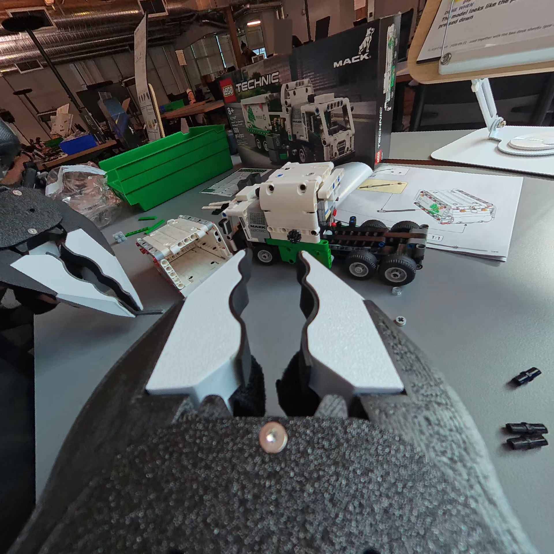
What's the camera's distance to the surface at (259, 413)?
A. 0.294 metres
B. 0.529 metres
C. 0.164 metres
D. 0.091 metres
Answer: C
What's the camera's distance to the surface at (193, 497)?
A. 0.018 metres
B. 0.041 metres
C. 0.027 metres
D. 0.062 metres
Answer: B
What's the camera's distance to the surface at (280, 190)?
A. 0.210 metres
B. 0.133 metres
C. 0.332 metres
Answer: A
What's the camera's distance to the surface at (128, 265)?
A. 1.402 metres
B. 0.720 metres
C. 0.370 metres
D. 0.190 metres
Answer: C
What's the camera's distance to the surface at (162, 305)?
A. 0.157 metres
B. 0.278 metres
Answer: B
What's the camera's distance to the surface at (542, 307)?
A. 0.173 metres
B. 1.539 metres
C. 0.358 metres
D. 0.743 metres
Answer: A
